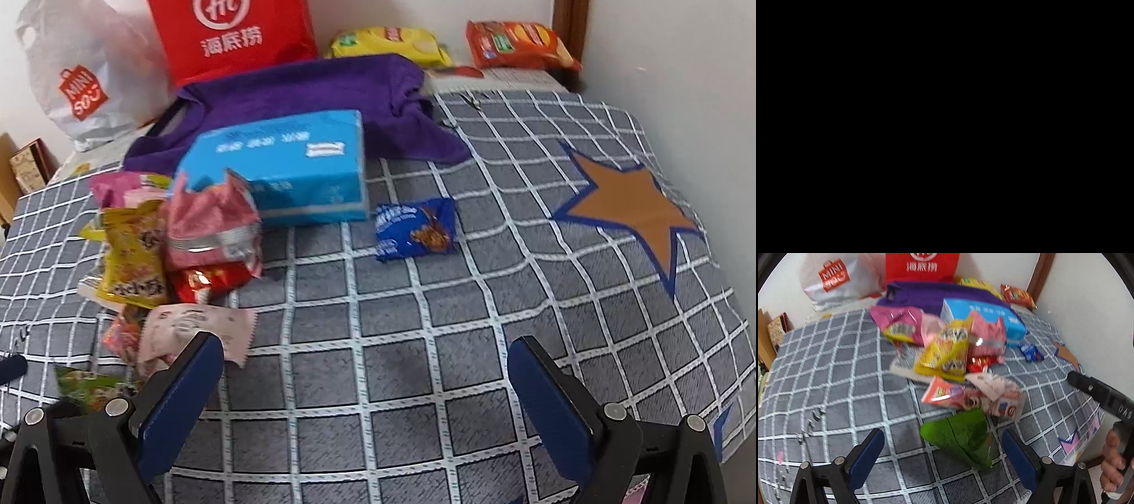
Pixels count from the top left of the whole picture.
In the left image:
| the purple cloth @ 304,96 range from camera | 42.3 centimeters |
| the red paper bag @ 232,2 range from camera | 36.4 centimeters |
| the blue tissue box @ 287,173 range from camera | 22.9 centimeters |
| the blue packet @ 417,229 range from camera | 23.7 centimeters |
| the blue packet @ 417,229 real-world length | 6.0 centimeters |
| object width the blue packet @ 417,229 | 3.9 centimeters |
